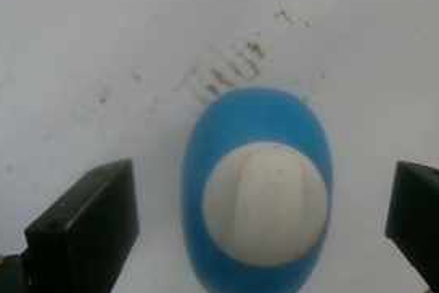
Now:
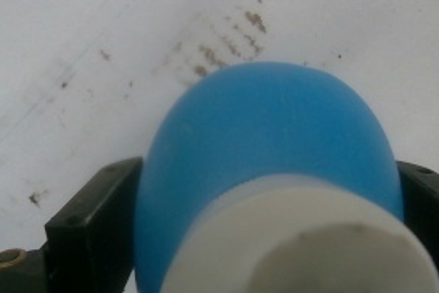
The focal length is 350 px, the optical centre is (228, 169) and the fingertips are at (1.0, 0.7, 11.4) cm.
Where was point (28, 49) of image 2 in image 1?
[75, 72]
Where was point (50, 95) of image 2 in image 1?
[92, 109]
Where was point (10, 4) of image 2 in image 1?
[62, 37]
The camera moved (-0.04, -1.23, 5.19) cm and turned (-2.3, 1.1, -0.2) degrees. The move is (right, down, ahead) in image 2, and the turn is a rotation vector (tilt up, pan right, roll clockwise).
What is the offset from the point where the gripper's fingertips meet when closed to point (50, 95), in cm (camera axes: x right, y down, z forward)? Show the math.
In image 1: (92, 109)
Lens distortion: small
Without the rotation = (92, 109) rotated by (2.3, -1.1, 0.2) degrees = (83, 93)
Shift in x = 83 - 50 = 33 px
Pixels from centre = 83 - 228 = -145 px
Depth = (focal length × move right - pixels from centre × move ahead) / shift = (350 × (-0.04) - (-145) × 5.19) / 33 = (-14 - (-752.55)) / 33 = 738.55 / 33 = 22.4 cm
Right of the camera = (x - centre x) × depth / focal length = (50 - 228) × 22.4 / 350 = -11.4 cm
Down from the camera = (y - centre y) × depth / focal length = (95 - 169) × 22.4 / 350 = -4.7 cm
Offset = (right, down, depth) - fingertips = (-11.4, -4.7, 22.4) - (1.0, 0.7, 11.4) = (-12.4, -5.4, 11.0) cm
Between the fingers? no
